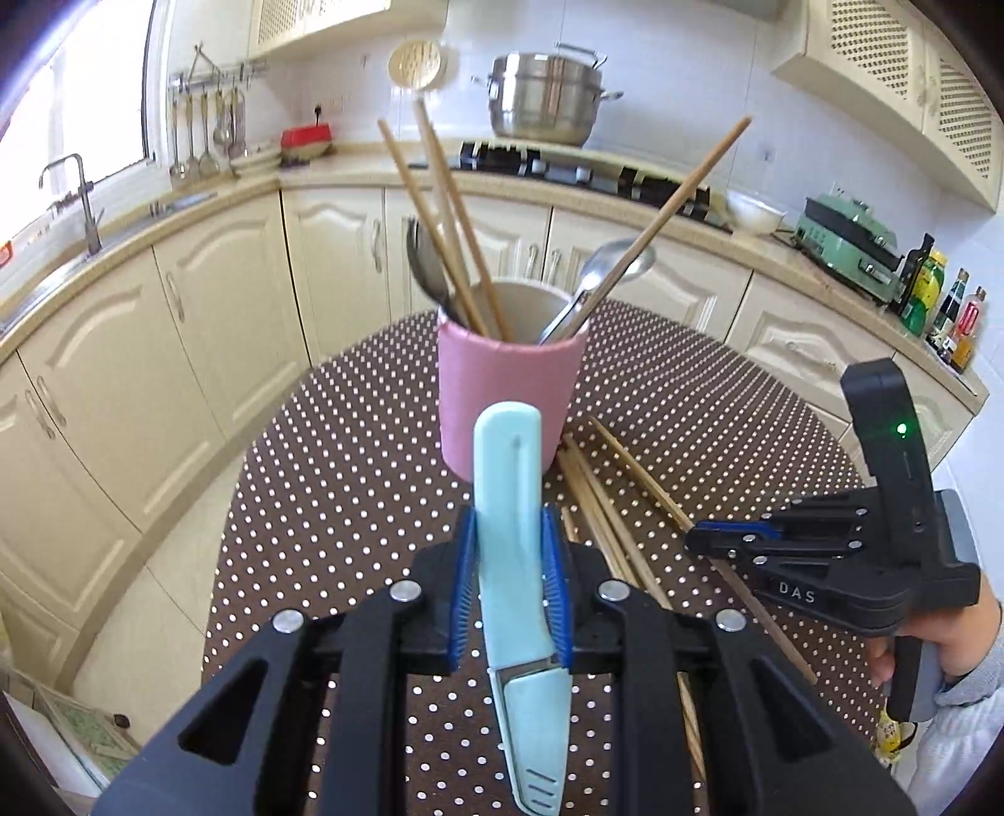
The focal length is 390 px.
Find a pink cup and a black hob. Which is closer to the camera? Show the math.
Pink cup: at (482, 372), depth ~ 18.3 cm
Black hob: at (507, 160), depth ~ 79.0 cm
Depths: 18.3 < 79.0
Closer to the camera: pink cup
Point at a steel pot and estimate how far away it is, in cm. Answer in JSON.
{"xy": [541, 97], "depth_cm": 66.0}
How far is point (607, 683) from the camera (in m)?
0.16
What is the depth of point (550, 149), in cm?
69.0
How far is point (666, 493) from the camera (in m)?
0.25
